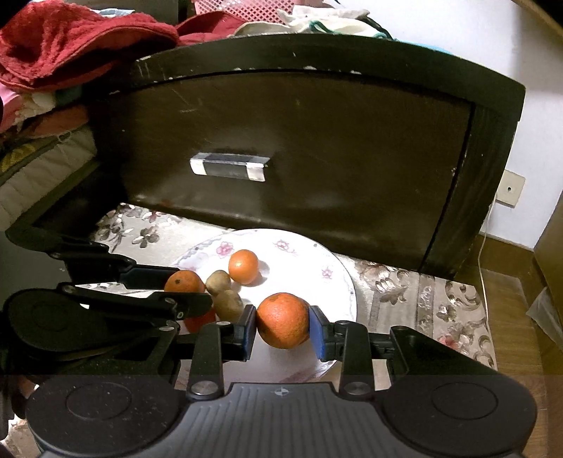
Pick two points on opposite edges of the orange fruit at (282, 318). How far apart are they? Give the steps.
Real size ≈ 2.9 cm
Edge pixels: (282, 292), (282, 348)
Apparent size = 348 − 292 = 56 px
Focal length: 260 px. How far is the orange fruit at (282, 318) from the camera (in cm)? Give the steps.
Distance = focal length × real size / apparent size = 260 × 2.9 / 56 = 13.5 cm
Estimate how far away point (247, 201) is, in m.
0.295
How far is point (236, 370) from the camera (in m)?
0.187
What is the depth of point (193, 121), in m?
0.247
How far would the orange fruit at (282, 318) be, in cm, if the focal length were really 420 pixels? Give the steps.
Distance = focal length × real size / apparent size = 420 × 2.9 / 56 = 21.8 cm
